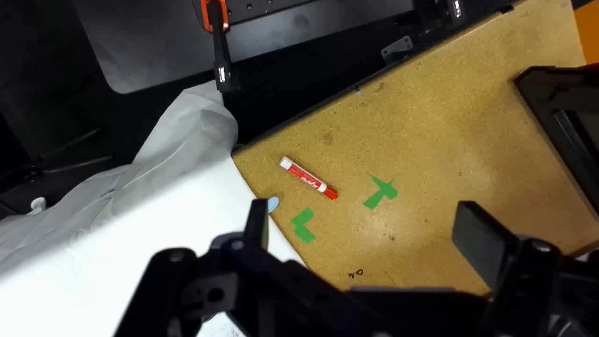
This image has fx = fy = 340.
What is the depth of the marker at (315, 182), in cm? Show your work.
Real span: about 11.9 cm
Edge pixels: (281, 160), (337, 197)
Apparent span = sqrt((337 - 281)^2 + (197 - 160)^2) = 67 px
Depth = focal length * real span / apparent span = 340 * 11.9 / 67 = 60.4 cm
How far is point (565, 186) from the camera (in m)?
0.646
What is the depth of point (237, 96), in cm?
122.7
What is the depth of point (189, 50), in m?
0.442
